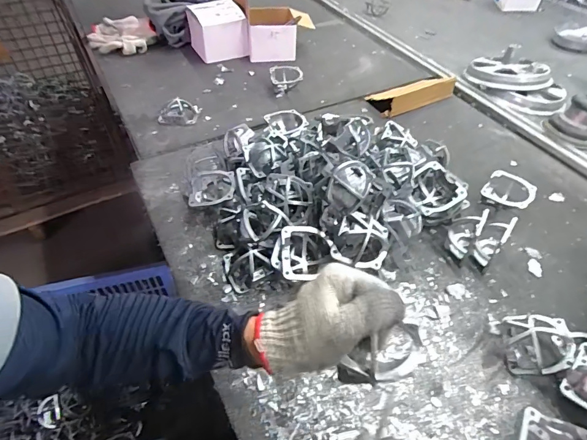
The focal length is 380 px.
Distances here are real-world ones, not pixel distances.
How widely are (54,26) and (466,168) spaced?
1.925m

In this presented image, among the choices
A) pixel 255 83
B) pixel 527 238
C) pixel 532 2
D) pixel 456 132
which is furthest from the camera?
pixel 532 2

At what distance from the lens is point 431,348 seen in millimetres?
517

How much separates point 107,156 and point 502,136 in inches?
56.03

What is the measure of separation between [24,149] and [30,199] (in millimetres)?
197

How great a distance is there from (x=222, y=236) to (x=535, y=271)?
51.7 cm

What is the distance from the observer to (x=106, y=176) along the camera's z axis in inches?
60.08

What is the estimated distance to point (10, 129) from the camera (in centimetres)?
146.7

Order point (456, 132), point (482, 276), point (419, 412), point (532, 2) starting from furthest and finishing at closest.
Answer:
point (532, 2), point (456, 132), point (482, 276), point (419, 412)

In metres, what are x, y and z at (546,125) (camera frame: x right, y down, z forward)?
(0.597, -0.224, 0.888)

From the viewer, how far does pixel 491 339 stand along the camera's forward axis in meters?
0.530

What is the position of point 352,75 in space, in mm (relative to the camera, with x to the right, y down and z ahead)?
(165, -402, 1048)

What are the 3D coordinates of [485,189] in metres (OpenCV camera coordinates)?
(0.354, -0.057, 0.693)

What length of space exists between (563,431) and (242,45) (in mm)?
1033

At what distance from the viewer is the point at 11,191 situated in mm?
1395

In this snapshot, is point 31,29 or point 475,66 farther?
point 31,29

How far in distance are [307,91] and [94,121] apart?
3.514ft

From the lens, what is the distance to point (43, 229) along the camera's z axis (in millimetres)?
1499

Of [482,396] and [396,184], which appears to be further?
[396,184]

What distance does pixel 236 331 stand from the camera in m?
0.348

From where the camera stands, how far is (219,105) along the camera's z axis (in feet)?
2.976

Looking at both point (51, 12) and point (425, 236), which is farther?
point (51, 12)

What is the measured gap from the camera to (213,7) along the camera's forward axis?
1.019m
